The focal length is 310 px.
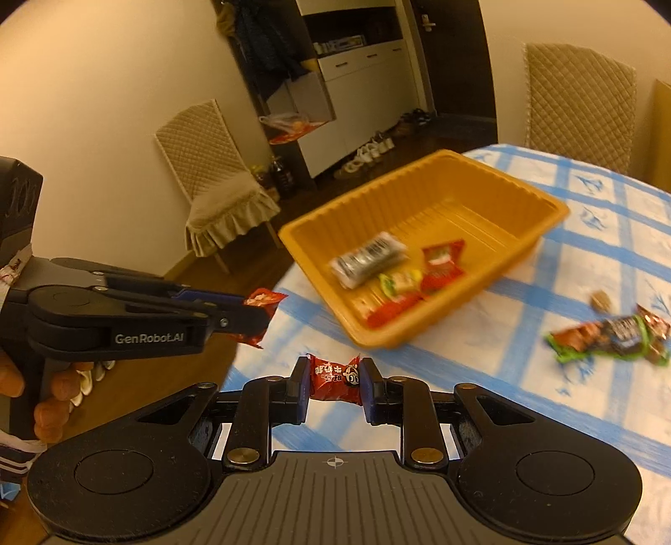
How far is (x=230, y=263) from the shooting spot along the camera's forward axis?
5.921ft

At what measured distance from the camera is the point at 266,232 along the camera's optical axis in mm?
1910

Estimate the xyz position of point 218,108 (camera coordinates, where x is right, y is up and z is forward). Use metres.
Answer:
(-0.674, 1.047, 1.500)

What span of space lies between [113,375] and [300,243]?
1726 mm

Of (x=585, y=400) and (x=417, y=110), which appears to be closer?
(x=585, y=400)

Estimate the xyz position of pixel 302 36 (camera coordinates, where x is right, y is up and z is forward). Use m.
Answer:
(-0.223, 1.711, 1.596)

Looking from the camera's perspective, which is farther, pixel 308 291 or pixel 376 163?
pixel 376 163

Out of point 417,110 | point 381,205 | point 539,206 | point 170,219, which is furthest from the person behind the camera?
point 417,110

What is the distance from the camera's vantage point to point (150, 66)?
4.094 feet

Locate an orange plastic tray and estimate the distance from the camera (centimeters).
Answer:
(524, 197), 29.9 centimeters

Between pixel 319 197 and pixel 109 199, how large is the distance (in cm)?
138.0

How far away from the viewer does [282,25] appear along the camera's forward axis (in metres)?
1.514

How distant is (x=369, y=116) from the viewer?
7.397ft

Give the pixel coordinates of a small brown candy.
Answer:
[601,300]

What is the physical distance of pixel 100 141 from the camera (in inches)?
48.98

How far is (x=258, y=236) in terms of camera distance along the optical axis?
190.0 cm

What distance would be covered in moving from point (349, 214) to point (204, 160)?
1.639 meters

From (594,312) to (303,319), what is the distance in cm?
31.4

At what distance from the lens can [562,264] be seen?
286mm

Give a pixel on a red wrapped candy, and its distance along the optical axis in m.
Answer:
(336,377), 0.133 m
